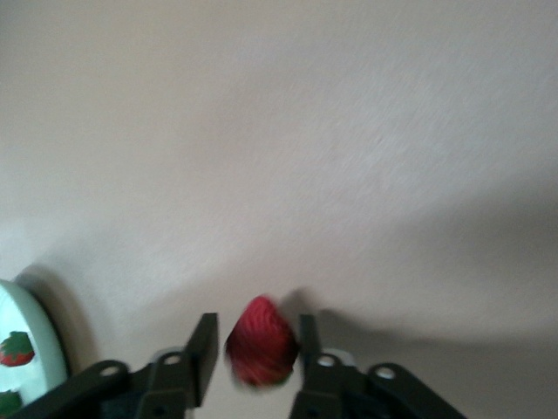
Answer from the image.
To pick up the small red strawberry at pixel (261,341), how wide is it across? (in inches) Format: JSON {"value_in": 1.2}
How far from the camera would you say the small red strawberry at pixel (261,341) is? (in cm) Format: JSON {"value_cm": 14.3}
